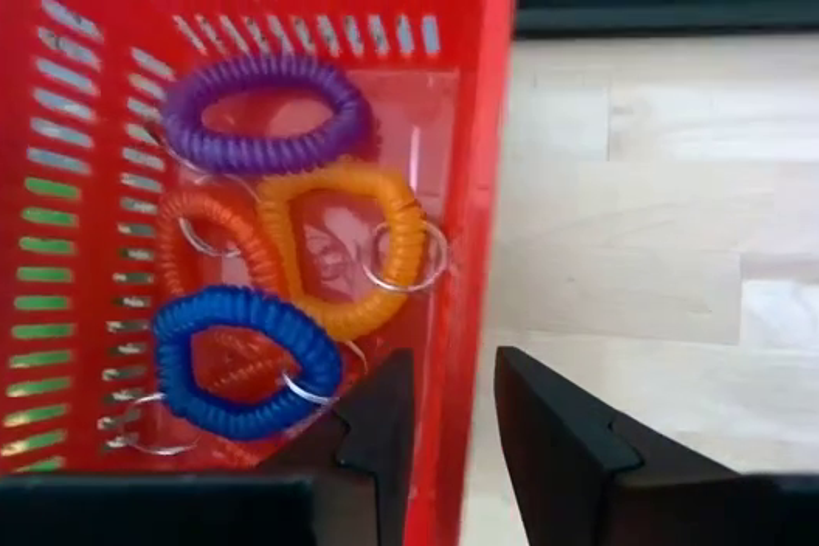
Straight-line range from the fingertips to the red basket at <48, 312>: 0.102 m.
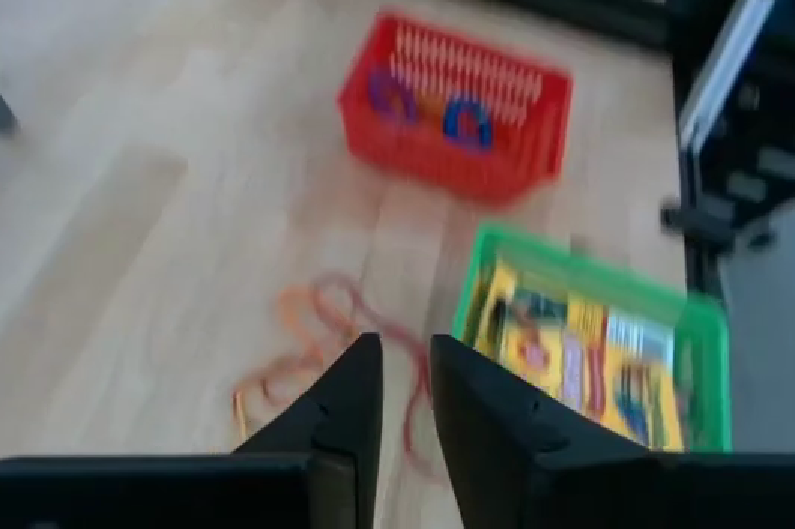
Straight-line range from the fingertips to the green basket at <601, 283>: 0.219 m.
